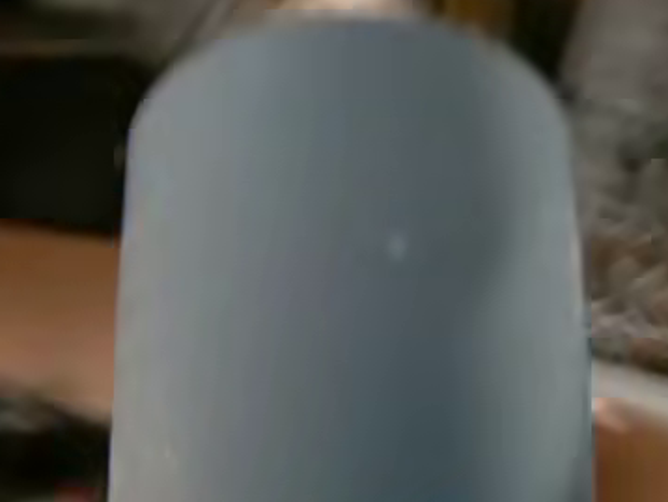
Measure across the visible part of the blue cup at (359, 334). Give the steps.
True size ~ 6.4 cm
Endpoints: (116, 334), (586, 334)
Apparent size = 586 - 116 = 470 px
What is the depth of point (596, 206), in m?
0.401
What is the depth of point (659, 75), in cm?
39.9
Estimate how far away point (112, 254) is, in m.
0.591
